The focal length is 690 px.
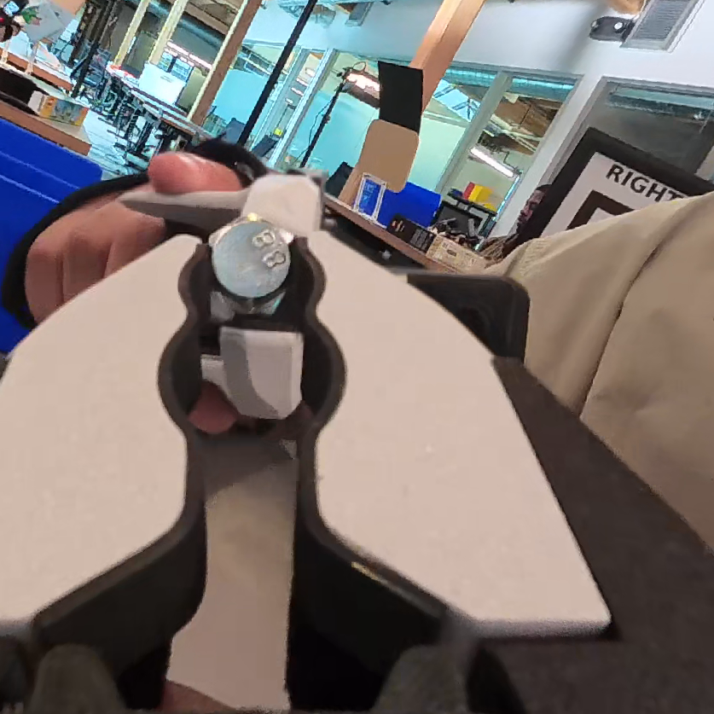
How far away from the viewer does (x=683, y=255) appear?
0.424m

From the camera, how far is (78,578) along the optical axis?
0.065 m

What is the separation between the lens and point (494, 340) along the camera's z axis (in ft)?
0.924

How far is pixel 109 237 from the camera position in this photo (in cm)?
23.3

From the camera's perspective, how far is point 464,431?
8.7 cm

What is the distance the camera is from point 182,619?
0.078 meters
